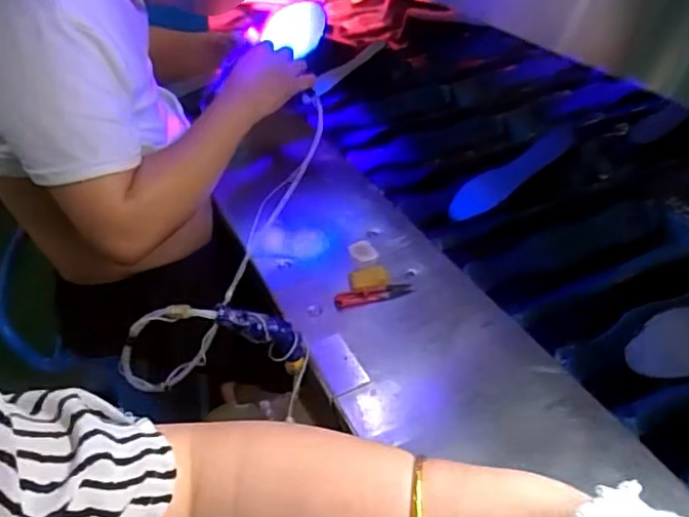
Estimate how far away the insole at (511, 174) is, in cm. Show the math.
Edges: (448, 214), (575, 135)
Physical span parallel to the image plane ~ 24.2 cm
Apparent span = sqrt((575 - 448)**2 + (214 - 135)**2) = 150 px
Focal length ~ 630 px
Depth = focal length * physical span / apparent span = 630 * 24.2 / 150 = 101.6 cm
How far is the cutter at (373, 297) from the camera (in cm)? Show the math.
Edges: (334, 302), (412, 286)
Physical span parallel to the image plane ~ 10.2 cm
Apparent span = sqrt((412 - 334)**2 + (302 - 286)**2) = 80 px
Depth = focal length * physical span / apparent span = 630 * 10.2 / 80 = 80.3 cm
